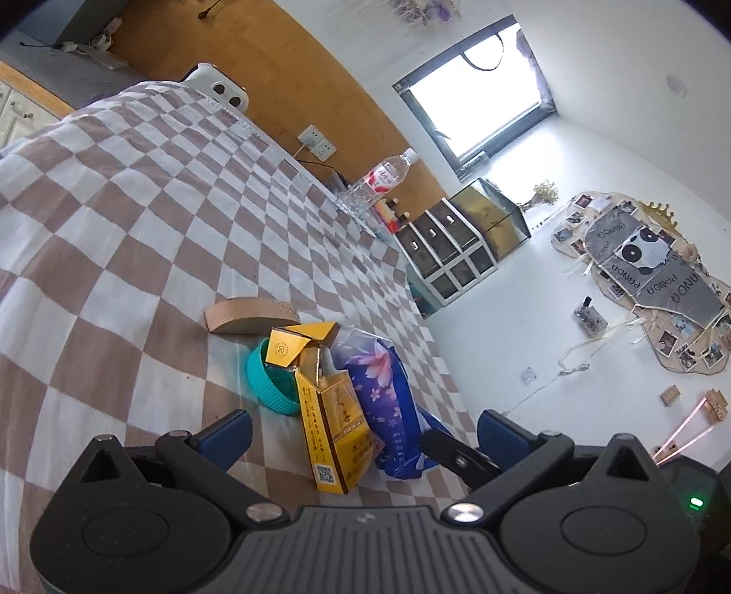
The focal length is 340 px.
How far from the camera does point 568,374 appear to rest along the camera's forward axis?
38.34 inches

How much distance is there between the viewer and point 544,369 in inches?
40.72

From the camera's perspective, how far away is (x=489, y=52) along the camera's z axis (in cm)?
115.4

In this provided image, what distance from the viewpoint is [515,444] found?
10.5 centimetres

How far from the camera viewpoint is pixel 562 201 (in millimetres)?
1224

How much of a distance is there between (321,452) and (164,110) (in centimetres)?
43.7

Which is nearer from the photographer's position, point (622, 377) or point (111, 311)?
point (111, 311)

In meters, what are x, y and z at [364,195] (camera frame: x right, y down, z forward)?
(0.000, -0.284, 0.660)

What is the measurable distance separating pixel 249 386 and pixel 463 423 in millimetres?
399

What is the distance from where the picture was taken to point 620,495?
0.051 meters

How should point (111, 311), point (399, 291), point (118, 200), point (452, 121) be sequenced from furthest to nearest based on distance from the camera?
point (452, 121), point (399, 291), point (118, 200), point (111, 311)

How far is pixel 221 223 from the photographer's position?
0.277 metres

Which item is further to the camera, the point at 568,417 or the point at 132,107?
the point at 568,417

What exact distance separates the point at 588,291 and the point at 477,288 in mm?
467

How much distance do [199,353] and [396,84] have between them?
1492 millimetres

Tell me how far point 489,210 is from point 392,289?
79.9 cm

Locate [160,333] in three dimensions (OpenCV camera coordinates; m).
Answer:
(-0.106, 0.000, 0.154)

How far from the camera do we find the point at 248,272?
0.268 m

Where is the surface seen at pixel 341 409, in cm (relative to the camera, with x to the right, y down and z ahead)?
(-1.3, 4.1, 18.2)

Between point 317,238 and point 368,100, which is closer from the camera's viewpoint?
point 317,238

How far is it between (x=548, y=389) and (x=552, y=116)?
1.564 m

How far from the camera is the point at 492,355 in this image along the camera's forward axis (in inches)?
46.68

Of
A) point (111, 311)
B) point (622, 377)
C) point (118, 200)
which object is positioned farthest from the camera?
point (622, 377)
